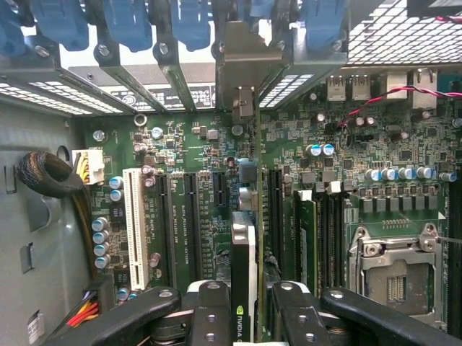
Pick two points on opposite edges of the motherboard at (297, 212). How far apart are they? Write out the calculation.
Actual size ≈ 27.4 cm
Endpoints: (91, 210), (447, 214)
Apparent size = sqrt((447 - 91)^2 + (214 - 210)^2) = 356 px
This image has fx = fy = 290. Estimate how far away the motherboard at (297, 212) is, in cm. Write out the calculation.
Depth = focal length * actual size / apparent size = 290 * 27.4 / 356 = 22.3 cm
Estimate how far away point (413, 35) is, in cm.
12.9
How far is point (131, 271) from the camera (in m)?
0.200
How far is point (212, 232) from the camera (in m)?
0.214
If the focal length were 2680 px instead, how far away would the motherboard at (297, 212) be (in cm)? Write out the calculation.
Depth = focal length * actual size / apparent size = 2680 * 27.4 / 356 = 206.3 cm
